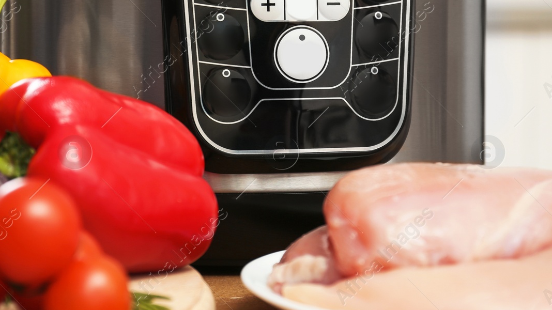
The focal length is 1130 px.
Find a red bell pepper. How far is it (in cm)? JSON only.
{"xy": [112, 167], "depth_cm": 45.5}
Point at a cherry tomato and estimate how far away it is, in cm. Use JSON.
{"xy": [31, 231], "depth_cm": 37.5}
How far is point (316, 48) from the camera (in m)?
0.52
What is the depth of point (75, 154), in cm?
44.0
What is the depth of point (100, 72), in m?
0.53
